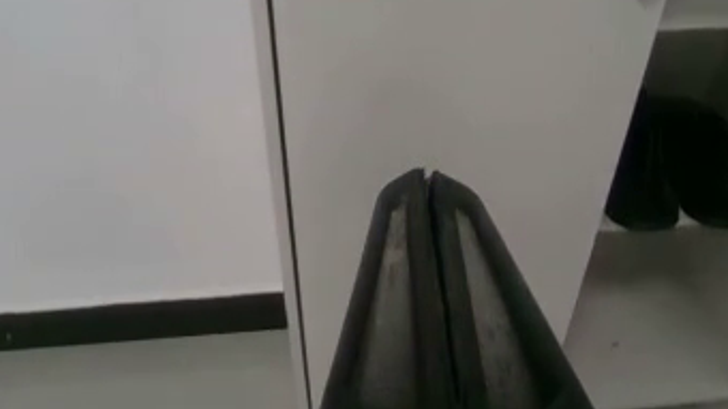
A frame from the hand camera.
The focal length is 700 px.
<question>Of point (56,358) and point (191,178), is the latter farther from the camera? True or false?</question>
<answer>False.</answer>
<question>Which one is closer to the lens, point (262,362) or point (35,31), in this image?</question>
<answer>Point (35,31).</answer>
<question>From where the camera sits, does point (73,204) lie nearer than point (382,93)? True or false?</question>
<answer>False.</answer>
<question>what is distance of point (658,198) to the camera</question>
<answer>77.9 cm.</answer>
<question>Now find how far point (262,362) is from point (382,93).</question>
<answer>69.4 cm.</answer>
